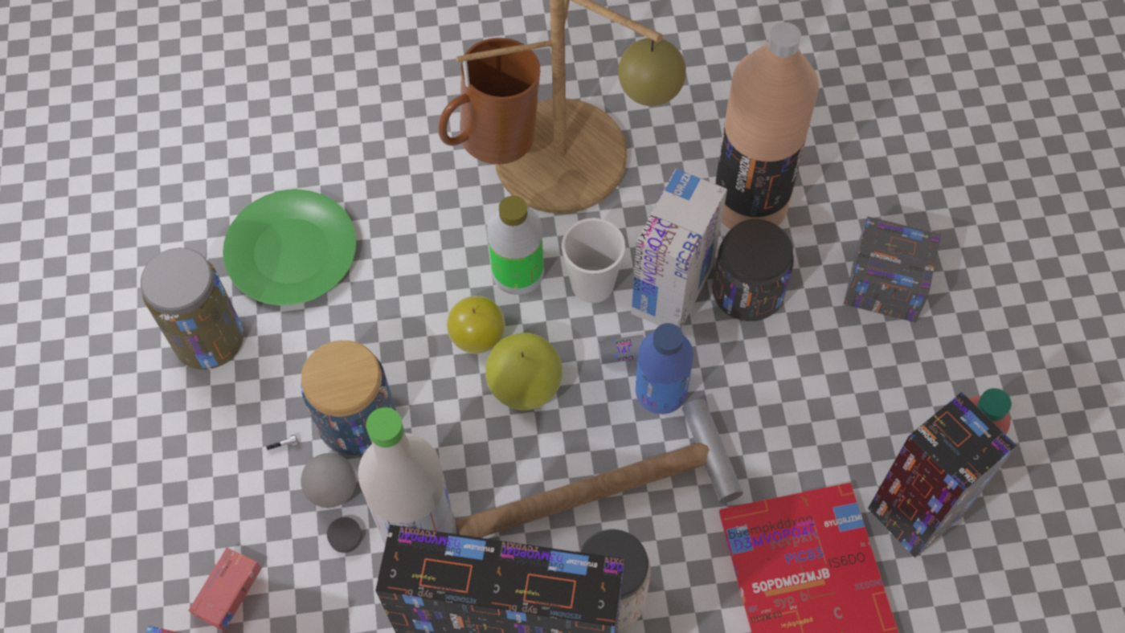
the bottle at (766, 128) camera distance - 142 centimeters
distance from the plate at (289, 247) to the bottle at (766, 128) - 56 centimeters
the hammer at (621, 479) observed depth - 146 centimeters
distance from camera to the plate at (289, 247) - 161 centimeters
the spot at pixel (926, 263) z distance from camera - 152 centimeters
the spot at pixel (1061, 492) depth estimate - 147 centimeters
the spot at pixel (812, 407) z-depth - 152 centimeters
